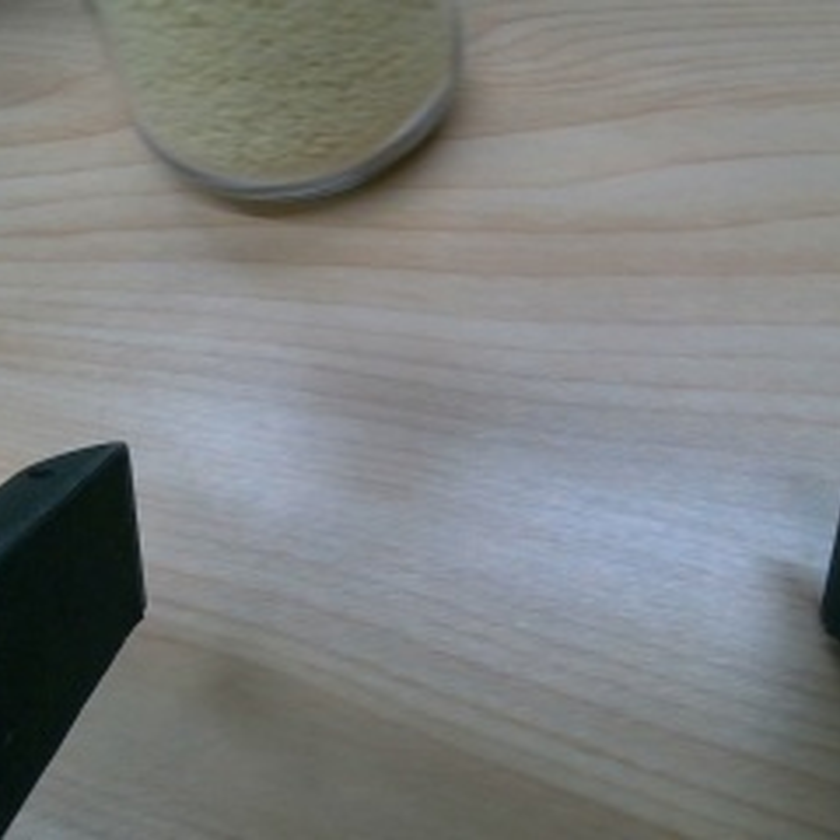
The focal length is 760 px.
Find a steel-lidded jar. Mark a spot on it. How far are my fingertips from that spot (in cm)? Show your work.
Where the fingertips would meet: pixel (472, 464), depth ≈ 11.2 cm
Steel-lidded jar: pixel (292, 92), depth ≈ 13.1 cm
Forward = object depth − fingertip depth = 13.1 − 11.2 = 1.9 cm
Right of the fingertips ≈ -2.9 cm
Down from the fingertips ≈ -6.3 cm
Straight-line distance = √(forward² + right² + down²) = √(1.9² + (-2.9)² + (-6.3)²) = 7.2 cm
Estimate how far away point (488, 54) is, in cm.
17.7
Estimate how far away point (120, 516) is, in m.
0.083
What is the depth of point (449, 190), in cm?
15.4
